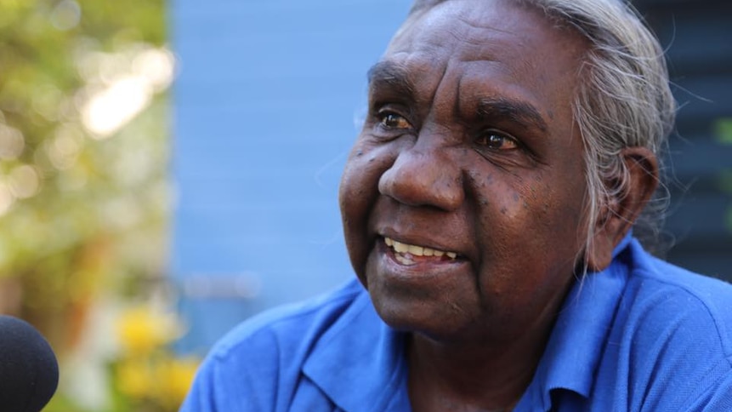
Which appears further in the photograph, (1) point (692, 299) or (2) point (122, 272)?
(2) point (122, 272)

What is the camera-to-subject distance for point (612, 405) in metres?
1.76

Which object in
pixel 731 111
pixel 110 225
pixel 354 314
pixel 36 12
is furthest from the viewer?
pixel 110 225

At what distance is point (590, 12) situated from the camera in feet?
6.21

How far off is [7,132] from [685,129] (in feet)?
18.0

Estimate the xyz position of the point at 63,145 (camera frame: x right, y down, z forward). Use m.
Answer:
(-2.51, -0.50, 7.53)

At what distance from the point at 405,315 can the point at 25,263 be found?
645 cm

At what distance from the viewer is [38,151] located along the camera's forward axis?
24.4ft

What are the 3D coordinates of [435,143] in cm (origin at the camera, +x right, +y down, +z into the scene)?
(14, -12, 178)

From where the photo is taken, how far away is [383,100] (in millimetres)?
1932

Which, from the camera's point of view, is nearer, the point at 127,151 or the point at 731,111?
the point at 731,111

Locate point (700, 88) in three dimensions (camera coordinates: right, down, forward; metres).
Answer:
(1.47, -0.52, 3.98)

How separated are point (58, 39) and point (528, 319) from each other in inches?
238

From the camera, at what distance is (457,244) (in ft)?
5.68

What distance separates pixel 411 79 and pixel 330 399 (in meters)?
0.72

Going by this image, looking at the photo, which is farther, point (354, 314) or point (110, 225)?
point (110, 225)

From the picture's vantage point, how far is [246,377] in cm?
207

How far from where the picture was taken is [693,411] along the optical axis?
164cm

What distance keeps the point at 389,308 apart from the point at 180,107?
154 inches

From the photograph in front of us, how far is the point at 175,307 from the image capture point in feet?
17.8

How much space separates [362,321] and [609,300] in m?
0.58

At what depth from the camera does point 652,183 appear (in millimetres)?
2016

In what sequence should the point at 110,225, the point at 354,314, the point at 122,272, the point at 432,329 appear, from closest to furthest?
1. the point at 432,329
2. the point at 354,314
3. the point at 110,225
4. the point at 122,272
